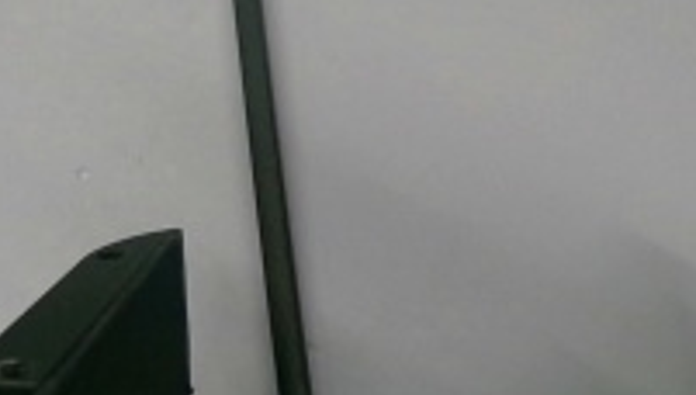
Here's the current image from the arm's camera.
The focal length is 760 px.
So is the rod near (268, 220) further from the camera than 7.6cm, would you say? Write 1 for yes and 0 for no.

1

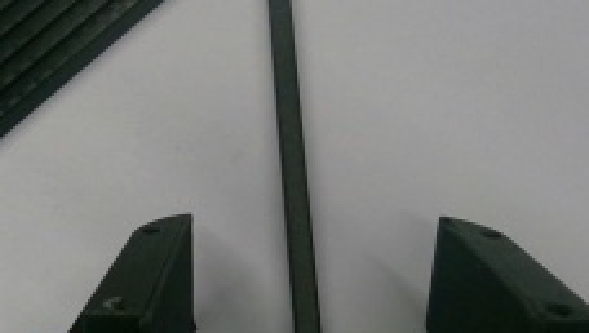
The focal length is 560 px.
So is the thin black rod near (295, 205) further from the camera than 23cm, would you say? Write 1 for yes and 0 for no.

0

